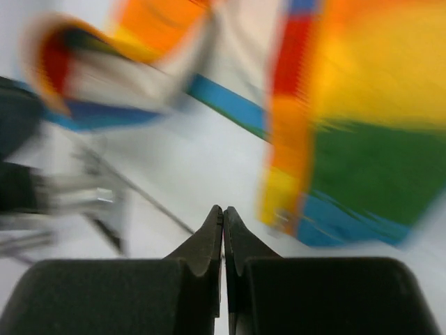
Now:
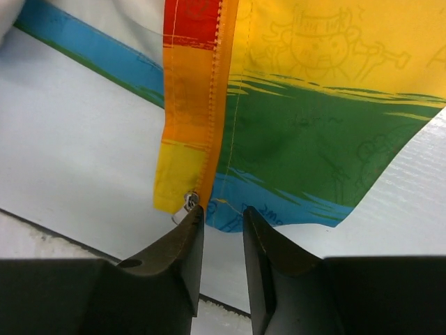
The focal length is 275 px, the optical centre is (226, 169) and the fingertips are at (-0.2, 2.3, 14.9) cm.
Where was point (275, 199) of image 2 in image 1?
[345, 217]
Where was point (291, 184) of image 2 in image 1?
[360, 205]
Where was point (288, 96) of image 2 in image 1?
[357, 131]
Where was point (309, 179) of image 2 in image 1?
[374, 201]
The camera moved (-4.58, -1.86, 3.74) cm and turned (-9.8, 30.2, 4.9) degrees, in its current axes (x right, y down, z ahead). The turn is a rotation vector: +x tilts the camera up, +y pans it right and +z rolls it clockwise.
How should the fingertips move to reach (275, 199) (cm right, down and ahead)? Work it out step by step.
Match in image 1: (345, 217)
Lens distortion: small
With the camera's turn undone = (345, 217) rotated by (9.8, -30.2, -4.9) degrees = (194, 163)
Disparity in x = 194 - 275 = -81 px
Pixels from centre = 194 - 226 = -32 px
Depth = (focal length * move right - pixels from centre * move ahead) / disparity = (275 * (-4.58) - (-32) * 3.74) / (-81) = (-1259.5 - (-119.68)) / (-81) = -1139.82 / (-81) = 14.1 cm
Right of the camera = (x - centre x) * depth / focal length = (275 - 226) * 14.1 / 275 = 2.5 cm
Down from the camera = (y - centre y) * depth / focal length = (199 - 169) * 14.1 / 275 = 1.5 cm
From the fingertips = (right, down, depth) - fingertips = (2.5, 1.5, 14.1) - (-0.2, 2.3, 14.9) = (2.7, -0.8, -0.8) cm
Between the fingers? maybe
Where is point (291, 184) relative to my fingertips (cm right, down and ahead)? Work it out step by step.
Match in image 1: (360, 205)
Lens distortion: small
With the camera's turn undone = (360, 205) rotated by (9.8, -30.2, -4.9) degrees = (206, 151)
Disparity in x = 206 - 291 = -85 px
Pixels from centre = 206 - 226 = -20 px
Depth = (focal length * move right - pixels from centre * move ahead) / disparity = (275 * (-4.58) - (-20) * 3.74) / (-85) = (-1259.5 - (-74.8)) / (-85) = -1184.7 / (-85) = 13.9 cm
Right of the camera = (x - centre x) * depth / focal length = (291 - 226) * 13.9 / 275 = 3.3 cm
Down from the camera = (y - centre y) * depth / focal length = (184 - 169) * 13.9 / 275 = 0.8 cm
From the fingertips = (right, down, depth) - fingertips = (3.3, 0.8, 13.9) - (-0.2, 2.3, 14.9) = (3.5, -1.5, -1.0) cm
Between the fingers? maybe
